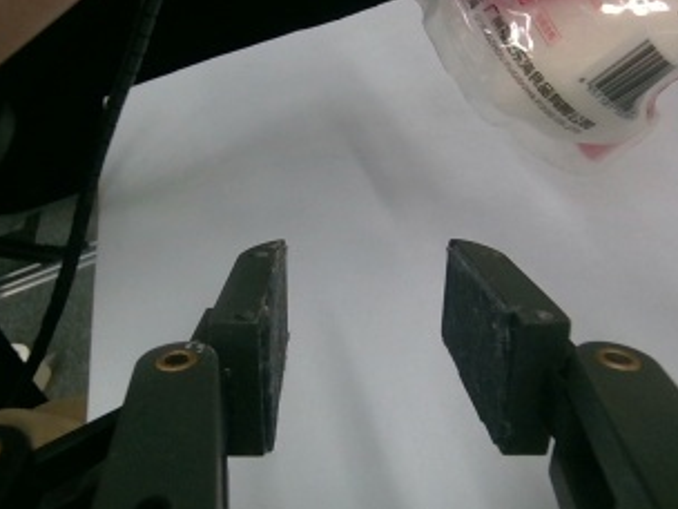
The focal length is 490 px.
What is the true 3D distance from the spot at pixel x=152, y=106 to the spot at pixel x=502, y=492? Round it. 38 cm.
Report the depth value at the spot at pixel x=255, y=213. Round it. 29 cm.
distance camera the spot at pixel x=74, y=324
Round it. 118 cm.
What distance is there between the spot at pixel x=219, y=121 and the spot at pixel x=148, y=474? Round it. 34 cm.
